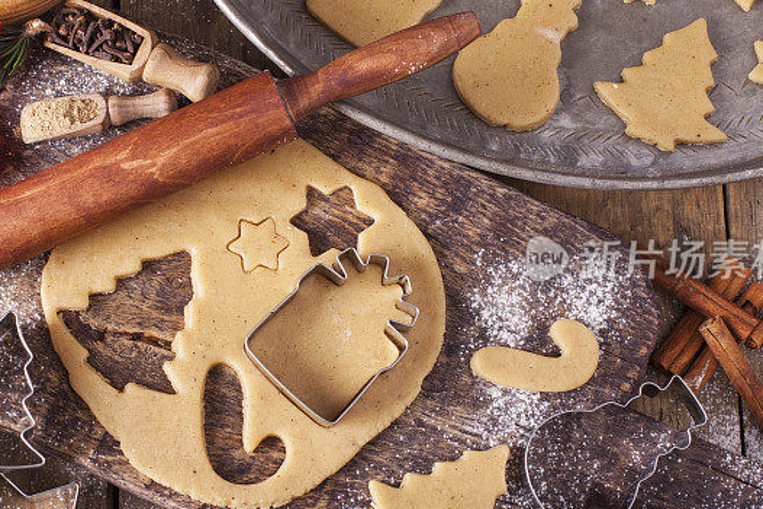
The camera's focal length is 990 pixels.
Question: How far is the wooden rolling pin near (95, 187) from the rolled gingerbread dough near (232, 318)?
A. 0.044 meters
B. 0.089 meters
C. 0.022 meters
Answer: B

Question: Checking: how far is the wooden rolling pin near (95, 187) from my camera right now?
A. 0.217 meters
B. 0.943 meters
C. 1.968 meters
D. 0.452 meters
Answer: D

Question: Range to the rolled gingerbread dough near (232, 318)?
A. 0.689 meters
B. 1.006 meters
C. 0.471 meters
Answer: C

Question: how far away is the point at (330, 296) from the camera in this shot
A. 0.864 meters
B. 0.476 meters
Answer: B

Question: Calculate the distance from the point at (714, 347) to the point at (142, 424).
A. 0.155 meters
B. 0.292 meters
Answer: B

